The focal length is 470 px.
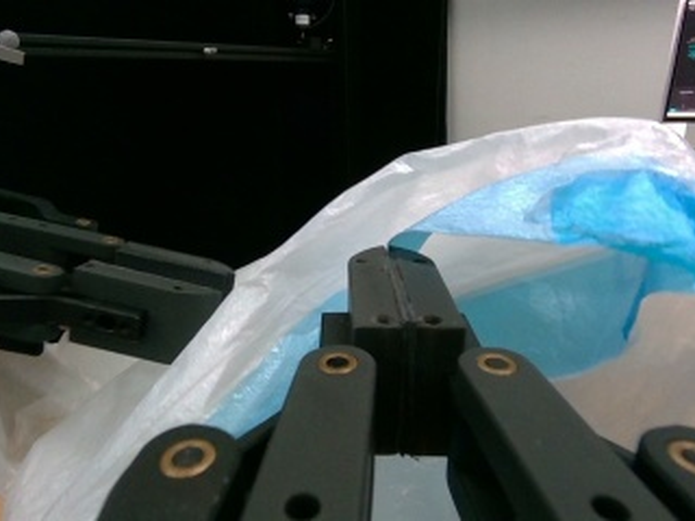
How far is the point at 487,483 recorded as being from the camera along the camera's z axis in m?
0.064

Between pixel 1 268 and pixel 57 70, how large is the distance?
1018 mm

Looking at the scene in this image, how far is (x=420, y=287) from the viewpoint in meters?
0.093

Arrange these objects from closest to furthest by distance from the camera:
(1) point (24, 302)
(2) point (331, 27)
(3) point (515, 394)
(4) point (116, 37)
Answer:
1. (3) point (515, 394)
2. (1) point (24, 302)
3. (4) point (116, 37)
4. (2) point (331, 27)

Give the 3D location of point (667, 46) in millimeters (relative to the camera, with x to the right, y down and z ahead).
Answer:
(965, -644, 1411)

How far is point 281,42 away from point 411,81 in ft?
1.483

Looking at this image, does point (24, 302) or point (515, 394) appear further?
point (24, 302)

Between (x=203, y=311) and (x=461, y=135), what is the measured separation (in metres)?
1.832

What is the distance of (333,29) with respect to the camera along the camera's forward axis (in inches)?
56.50

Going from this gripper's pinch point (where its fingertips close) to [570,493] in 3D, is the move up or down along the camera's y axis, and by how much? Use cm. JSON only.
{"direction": "down", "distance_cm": 1.7}

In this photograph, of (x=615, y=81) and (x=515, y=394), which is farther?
(x=615, y=81)

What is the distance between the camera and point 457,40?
1.716 m

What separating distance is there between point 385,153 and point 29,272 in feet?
5.114

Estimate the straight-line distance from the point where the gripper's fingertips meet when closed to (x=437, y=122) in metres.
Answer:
1.637

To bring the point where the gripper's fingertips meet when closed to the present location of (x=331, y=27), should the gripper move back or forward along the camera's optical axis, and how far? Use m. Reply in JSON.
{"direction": "forward", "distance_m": 1.319}

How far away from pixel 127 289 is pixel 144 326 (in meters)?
0.012

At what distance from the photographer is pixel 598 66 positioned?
1519 mm

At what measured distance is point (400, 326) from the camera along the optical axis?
0.079 metres

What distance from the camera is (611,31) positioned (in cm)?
146.7

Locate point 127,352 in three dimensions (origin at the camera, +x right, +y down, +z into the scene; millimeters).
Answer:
(-67, 28, 143)

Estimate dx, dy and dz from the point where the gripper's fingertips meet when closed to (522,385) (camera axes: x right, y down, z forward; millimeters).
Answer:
(16, 11, -47)

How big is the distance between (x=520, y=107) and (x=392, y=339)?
1.812m

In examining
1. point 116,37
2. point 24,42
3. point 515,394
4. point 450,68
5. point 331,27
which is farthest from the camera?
point 450,68

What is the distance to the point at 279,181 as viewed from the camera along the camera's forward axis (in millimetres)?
1476

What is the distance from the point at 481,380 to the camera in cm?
6.7

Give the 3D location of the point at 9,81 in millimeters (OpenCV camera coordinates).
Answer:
(-638, -339, 884)

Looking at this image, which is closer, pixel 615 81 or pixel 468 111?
pixel 615 81
